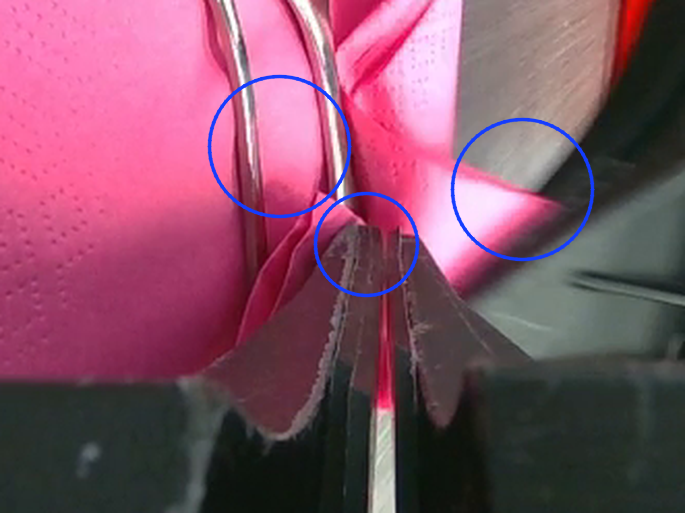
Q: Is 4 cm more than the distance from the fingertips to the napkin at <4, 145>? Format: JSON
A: {"answer": false}
